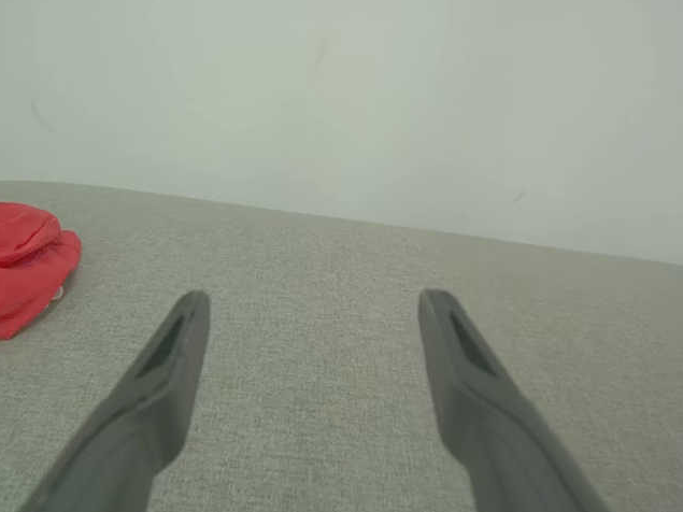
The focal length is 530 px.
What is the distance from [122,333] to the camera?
0.278m

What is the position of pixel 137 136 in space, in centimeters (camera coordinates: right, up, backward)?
(-24.1, 14.1, -61.2)

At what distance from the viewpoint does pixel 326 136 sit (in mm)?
622

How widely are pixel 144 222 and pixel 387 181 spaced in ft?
1.065

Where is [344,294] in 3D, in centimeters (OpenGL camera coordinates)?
(0.2, -2.6, -34.7)

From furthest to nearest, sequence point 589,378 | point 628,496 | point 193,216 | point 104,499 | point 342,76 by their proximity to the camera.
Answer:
1. point 342,76
2. point 193,216
3. point 589,378
4. point 628,496
5. point 104,499

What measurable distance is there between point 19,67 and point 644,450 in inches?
26.69

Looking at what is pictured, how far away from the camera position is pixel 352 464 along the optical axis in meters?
0.227

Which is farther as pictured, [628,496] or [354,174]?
[354,174]

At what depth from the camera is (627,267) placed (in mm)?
487

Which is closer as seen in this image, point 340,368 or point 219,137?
point 340,368

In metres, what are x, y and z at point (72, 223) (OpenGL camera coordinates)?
(-0.209, 0.026, -0.396)

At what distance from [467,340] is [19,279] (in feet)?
0.863

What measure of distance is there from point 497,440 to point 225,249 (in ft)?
1.080

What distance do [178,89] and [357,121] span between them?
0.207m

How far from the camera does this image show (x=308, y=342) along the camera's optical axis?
0.963 feet

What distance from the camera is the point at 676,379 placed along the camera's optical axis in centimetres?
32.2

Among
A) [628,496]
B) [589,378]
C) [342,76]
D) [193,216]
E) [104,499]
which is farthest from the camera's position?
[342,76]

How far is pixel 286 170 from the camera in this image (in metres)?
0.637

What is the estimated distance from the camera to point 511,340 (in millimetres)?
328

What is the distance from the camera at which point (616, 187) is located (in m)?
0.663

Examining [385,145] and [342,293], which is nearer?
[342,293]

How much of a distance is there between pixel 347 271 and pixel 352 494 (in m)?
0.186
